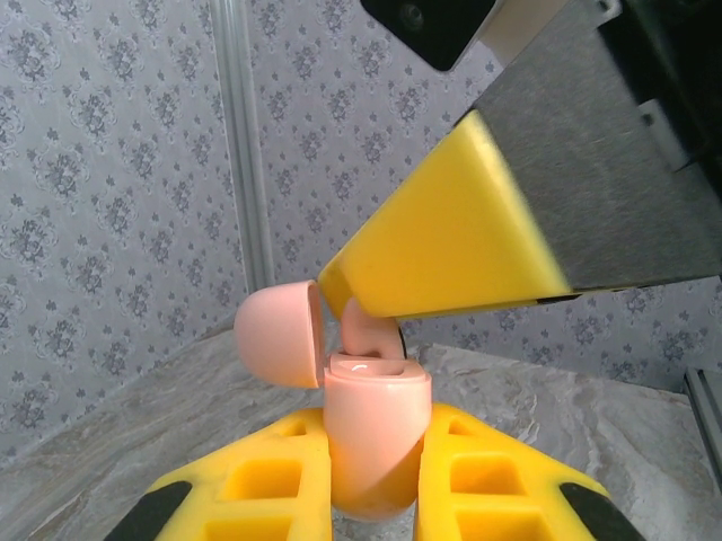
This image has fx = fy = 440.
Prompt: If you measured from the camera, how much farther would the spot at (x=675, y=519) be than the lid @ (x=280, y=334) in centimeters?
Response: 31 centimeters

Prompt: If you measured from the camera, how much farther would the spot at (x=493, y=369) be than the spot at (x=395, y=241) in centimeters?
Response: 55 centimeters

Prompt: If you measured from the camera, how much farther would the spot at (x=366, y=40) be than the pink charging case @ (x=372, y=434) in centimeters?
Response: 57 centimeters

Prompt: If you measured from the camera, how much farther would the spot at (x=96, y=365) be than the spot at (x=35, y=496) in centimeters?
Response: 15 centimeters

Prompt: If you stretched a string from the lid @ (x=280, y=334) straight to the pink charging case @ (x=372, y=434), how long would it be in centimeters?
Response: 3 centimeters

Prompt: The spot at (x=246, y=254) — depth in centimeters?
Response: 86 centimeters

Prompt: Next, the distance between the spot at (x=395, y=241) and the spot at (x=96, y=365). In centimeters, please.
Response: 65 centimeters

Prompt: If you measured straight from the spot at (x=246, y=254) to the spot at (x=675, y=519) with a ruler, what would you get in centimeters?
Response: 73 centimeters

